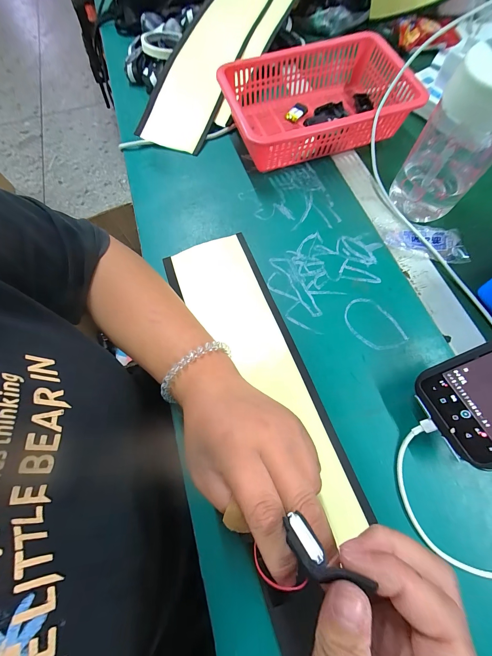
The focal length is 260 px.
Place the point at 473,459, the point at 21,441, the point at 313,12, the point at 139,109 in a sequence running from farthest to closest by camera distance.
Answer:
the point at 313,12 → the point at 139,109 → the point at 473,459 → the point at 21,441

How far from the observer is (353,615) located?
0.099m

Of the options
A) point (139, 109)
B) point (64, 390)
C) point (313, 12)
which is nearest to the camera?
point (64, 390)

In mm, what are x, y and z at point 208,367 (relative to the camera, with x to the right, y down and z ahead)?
(-31, 33, 213)

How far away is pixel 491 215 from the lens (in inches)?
15.19

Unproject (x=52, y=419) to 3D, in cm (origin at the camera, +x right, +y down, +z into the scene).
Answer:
(-12.5, 5.9, 16.5)

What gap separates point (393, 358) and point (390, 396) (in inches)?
1.59

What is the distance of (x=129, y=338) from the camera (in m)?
0.233

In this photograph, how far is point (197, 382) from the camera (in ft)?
0.670

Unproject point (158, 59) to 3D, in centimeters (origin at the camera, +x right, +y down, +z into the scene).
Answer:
(-14.7, -45.3, 43.3)

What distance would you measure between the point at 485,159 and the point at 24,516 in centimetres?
48.7

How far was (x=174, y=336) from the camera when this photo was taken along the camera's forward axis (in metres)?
0.229

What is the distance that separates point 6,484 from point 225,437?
0.421ft

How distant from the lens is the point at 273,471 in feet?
0.461

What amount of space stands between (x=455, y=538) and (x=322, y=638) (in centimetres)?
19.1

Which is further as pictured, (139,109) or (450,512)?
(139,109)

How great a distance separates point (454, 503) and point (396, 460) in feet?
0.179

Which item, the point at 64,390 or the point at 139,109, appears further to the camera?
the point at 139,109

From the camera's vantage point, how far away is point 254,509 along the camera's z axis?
4.93 inches

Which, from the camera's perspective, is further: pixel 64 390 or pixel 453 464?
pixel 453 464

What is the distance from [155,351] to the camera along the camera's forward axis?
0.725 ft

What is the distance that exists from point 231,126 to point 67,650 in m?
0.560

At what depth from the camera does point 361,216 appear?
0.346 m
